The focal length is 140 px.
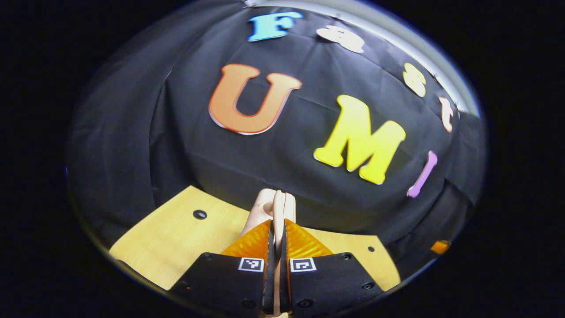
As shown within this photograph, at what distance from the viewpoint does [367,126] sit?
43.8 centimetres

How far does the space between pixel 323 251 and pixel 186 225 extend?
44.3cm

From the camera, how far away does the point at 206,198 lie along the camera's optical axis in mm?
502

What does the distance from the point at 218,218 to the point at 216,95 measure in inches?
20.30

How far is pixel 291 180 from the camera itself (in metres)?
0.51

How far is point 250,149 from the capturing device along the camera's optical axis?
485 millimetres

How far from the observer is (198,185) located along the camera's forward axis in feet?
1.78

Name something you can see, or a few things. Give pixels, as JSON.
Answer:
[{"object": "wooden table", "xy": [176, 238]}]

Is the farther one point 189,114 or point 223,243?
point 189,114

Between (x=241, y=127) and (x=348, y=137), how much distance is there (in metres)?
0.38

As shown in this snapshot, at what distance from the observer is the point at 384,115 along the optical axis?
0.42 m

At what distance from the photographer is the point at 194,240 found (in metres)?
0.28

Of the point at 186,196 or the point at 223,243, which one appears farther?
the point at 186,196

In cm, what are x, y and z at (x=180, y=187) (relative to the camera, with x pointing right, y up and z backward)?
(-50.4, -15.1, -55.4)

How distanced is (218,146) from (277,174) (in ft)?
0.82

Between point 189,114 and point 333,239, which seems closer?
point 189,114

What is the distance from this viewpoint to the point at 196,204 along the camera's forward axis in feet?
1.43

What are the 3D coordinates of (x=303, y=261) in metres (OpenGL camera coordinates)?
(0.012, -0.066, -0.061)
